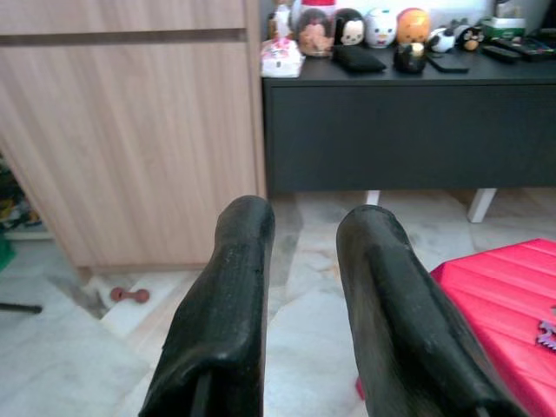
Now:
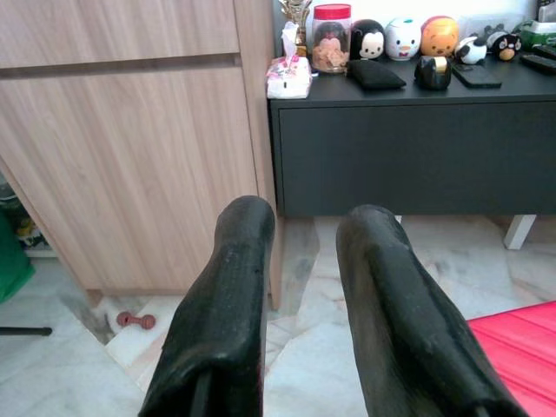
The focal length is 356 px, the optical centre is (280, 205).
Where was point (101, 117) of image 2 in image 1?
[106, 88]
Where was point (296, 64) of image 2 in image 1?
[288, 45]
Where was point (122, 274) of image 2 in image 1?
[116, 249]
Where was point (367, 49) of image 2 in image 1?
[348, 36]
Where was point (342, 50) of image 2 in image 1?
[327, 36]
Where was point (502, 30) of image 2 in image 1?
[466, 24]
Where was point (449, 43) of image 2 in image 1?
[422, 32]
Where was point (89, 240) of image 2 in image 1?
[84, 214]
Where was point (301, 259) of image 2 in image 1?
[287, 235]
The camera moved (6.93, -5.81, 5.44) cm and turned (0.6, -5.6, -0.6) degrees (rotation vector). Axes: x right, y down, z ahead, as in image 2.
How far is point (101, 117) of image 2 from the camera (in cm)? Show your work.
Same point in image 1: (106, 88)
Lens distortion: small
Corrected for the turn = (106, 88) rotated by (-0.6, 5.6, 0.6) degrees = (149, 95)
Parallax in x = 149 − 101 = 48 px
Pixels from centre = 149 − 280 = -131 px
Depth = (focal length × move right − pixels from centre × move ahead) / parallax = (356 × 6.93 − (-131) × 5.44) / 48 = (2467.08 − (-712.64)) / 48 = 3179.72 / 48 = 66.2 cm
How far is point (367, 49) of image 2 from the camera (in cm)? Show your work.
Same point in image 1: (348, 36)
Lens distortion: small
Corrected for the turn = (348, 36) rotated by (-0.6, 5.6, 0.6) degrees = (386, 37)
Parallax in x = 386 − 367 = 19 px
Pixels from centre = 386 − 280 = 106 px
Depth = (focal length × move right − pixels from centre × move ahead) / parallax = (356 × 6.93 − 106 × 5.44) / 19 = (2467.08 − 576.64) / 19 = 1890.44 / 19 = 99.5 cm
